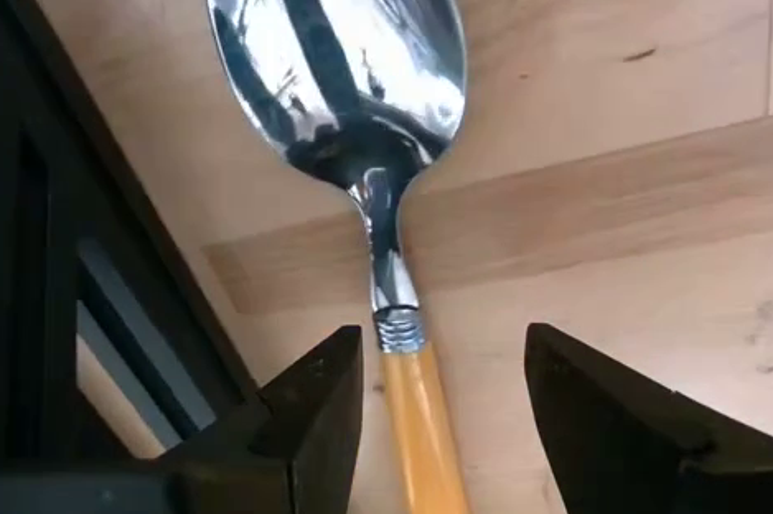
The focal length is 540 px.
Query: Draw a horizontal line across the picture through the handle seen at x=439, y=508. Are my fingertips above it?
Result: yes
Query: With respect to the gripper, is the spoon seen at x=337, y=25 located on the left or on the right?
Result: left
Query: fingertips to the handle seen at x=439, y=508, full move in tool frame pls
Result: right by 4 millimeters / down by 62 millimeters / forward by 20 millimeters
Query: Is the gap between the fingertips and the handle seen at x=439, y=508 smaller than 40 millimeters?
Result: no
